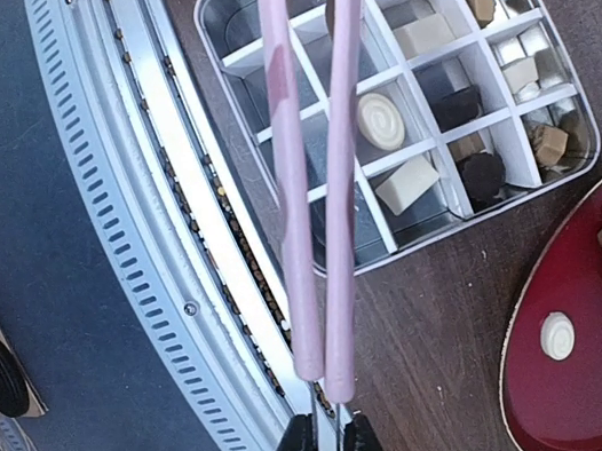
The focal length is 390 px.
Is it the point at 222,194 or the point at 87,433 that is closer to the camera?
the point at 222,194

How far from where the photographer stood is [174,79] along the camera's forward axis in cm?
26.1

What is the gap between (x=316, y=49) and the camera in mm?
231

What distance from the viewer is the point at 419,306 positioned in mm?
260

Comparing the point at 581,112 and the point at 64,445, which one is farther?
the point at 64,445

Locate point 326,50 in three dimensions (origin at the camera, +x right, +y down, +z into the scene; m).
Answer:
(0.015, -0.111, 0.231)

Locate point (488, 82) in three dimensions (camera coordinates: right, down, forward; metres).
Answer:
(0.103, -0.079, 0.188)

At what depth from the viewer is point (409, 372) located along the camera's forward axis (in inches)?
10.70

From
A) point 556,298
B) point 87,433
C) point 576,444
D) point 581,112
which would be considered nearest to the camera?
point 581,112

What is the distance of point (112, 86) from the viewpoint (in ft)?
0.851

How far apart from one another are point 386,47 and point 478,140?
77mm

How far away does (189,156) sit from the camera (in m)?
0.263

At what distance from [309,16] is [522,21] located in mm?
117

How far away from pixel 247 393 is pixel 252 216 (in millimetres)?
144

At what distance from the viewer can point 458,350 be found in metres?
0.262

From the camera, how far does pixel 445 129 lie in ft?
0.677

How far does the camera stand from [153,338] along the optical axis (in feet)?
0.971

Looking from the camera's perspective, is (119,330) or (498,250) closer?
(498,250)

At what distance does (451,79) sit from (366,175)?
92mm

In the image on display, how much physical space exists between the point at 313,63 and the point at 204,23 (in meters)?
0.074

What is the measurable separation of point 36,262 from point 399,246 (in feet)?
1.036

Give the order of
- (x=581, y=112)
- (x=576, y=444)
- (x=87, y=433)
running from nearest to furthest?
(x=581, y=112)
(x=576, y=444)
(x=87, y=433)

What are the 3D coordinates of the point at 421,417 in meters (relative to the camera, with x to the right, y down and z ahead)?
(0.096, 0.156, 0.279)
